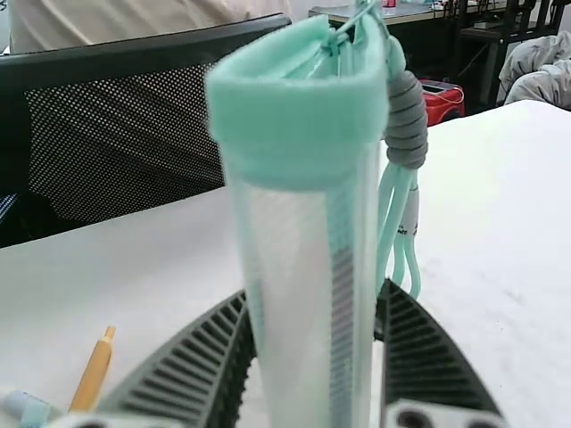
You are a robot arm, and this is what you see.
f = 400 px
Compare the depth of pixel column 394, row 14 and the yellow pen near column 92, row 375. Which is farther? pixel column 394, row 14
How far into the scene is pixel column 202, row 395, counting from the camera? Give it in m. 0.085m
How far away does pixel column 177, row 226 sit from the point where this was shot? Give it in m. 0.393m
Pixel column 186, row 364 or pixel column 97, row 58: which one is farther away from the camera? pixel column 97, row 58
